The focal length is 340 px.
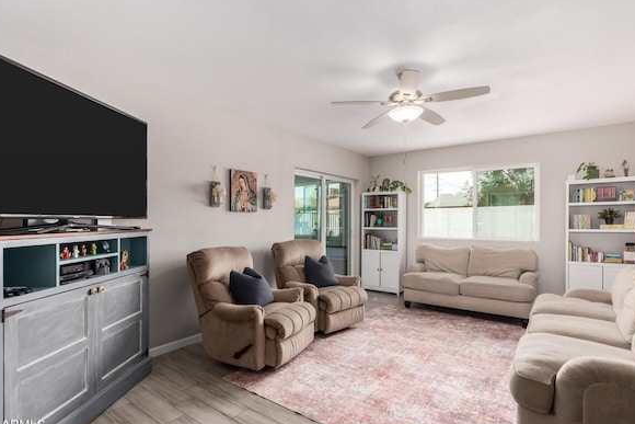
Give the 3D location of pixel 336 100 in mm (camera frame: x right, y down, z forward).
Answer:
(196, -1142, 3461)

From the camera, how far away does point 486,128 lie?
4563 mm

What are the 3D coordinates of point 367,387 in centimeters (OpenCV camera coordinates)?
(38, 134, 260)

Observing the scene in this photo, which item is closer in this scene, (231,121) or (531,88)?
(531,88)

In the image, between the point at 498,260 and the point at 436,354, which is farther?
the point at 498,260

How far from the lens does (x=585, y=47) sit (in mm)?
2387

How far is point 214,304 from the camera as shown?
2.98 meters

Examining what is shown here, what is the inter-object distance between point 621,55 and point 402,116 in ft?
5.26

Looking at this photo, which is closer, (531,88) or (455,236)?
(531,88)

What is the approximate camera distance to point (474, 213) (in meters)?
5.56

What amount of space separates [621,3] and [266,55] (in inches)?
85.7

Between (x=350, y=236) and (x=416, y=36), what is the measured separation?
425cm

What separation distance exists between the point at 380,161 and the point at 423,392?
15.2ft

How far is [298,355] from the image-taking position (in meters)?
3.19

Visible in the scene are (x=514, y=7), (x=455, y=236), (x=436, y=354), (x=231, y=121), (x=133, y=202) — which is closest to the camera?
(x=514, y=7)

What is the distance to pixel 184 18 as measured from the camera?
81.0 inches

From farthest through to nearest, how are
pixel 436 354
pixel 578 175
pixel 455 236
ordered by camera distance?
pixel 455 236
pixel 578 175
pixel 436 354

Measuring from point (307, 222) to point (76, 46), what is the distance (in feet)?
11.6

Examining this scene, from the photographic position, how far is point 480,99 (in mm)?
3422

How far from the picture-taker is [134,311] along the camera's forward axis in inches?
105

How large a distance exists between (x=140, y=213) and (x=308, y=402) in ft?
6.57

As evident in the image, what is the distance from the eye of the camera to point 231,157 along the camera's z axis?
3.94 meters

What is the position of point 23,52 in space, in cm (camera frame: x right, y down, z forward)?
(-207, -112, 238)
